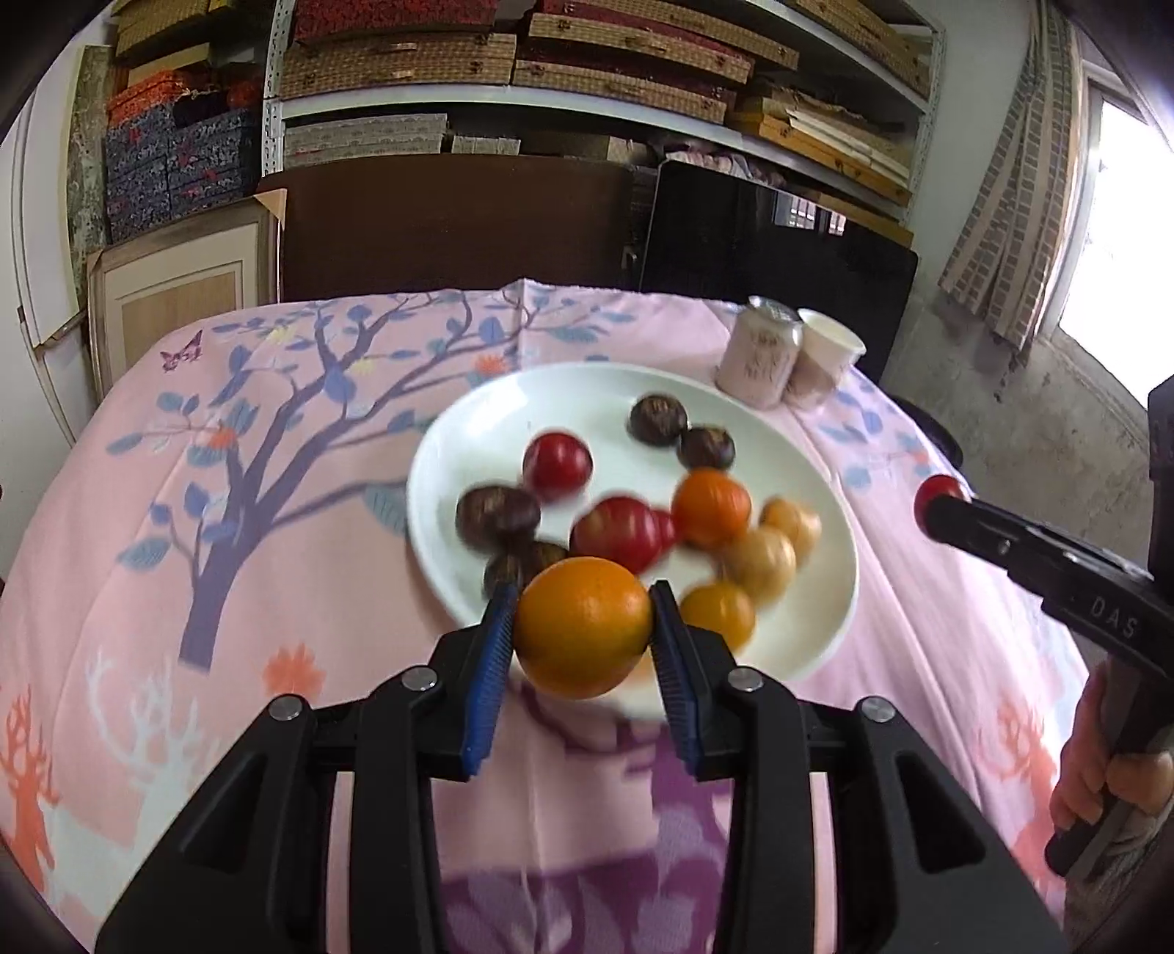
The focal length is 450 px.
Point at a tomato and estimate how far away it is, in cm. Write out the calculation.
Pixel: (556, 465)
Edge pixels: (523, 475), (589, 453)
Apparent size = √((589 − 523)² + (475 − 453)²) = 70 px
Physical size ≈ 3.9 cm
Distance from the camera = focal length × physical size / apparent size = 450 × 3.9 / 70 = 25.1 cm
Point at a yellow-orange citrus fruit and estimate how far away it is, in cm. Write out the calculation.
Pixel: (585, 614)
Edge pixels: (517, 611), (647, 644)
Apparent size = √((647 − 517)² + (644 − 611)²) = 134 px
Physical size ≈ 3.3 cm
Distance from the camera = focal length × physical size / apparent size = 450 × 3.3 / 134 = 11.1 cm
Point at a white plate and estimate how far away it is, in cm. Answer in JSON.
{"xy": [478, 439], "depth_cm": 27.1}
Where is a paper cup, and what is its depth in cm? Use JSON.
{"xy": [833, 346], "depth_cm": 35.1}
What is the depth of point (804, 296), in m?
1.102
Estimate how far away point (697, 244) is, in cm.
96.0
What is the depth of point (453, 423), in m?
0.259
